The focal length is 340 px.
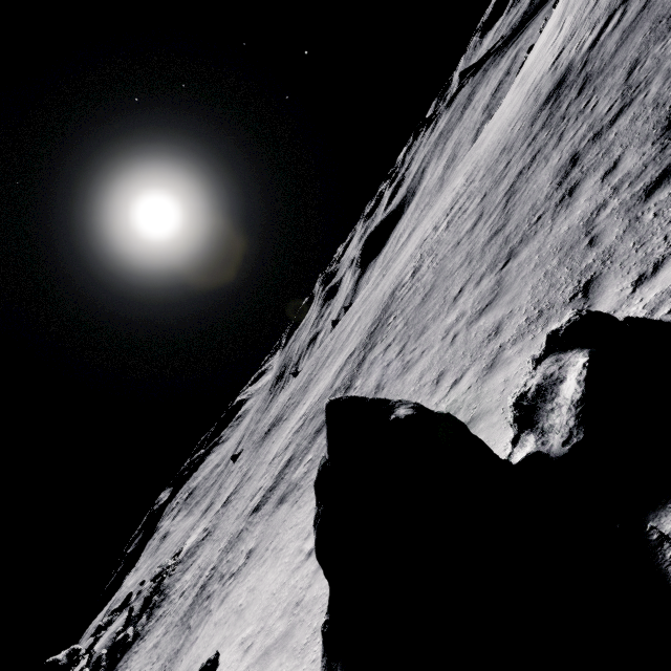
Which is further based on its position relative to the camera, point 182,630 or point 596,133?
point 182,630

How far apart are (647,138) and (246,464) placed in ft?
146

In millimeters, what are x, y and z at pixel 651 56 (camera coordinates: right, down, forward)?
(8009, -7079, 8500)

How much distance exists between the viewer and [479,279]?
423 inches

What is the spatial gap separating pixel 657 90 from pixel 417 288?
35.2ft

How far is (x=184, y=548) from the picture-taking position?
127 ft

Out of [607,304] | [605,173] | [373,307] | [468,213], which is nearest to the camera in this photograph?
[607,304]

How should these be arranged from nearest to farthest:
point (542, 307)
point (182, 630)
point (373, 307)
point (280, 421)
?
point (542, 307), point (182, 630), point (373, 307), point (280, 421)

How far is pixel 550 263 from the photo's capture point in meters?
7.51

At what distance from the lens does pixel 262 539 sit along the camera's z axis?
562 inches

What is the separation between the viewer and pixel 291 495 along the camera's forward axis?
14.9 metres

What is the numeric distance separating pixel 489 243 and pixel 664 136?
17.4ft

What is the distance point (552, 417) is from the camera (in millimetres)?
3711

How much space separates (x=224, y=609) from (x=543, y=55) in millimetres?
32867

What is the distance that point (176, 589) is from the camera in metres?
28.5

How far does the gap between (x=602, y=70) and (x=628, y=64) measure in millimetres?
1753

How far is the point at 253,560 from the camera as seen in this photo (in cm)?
1341

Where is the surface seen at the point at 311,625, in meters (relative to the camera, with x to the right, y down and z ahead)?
(-0.44, 5.45, 6.31)

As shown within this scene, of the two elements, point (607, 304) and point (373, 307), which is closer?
point (607, 304)

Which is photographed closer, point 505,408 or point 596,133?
point 505,408

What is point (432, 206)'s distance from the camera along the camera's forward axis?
104 ft

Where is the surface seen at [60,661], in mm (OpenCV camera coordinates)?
(-29224, 34567, 35625)

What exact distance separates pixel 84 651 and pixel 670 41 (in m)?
58.2
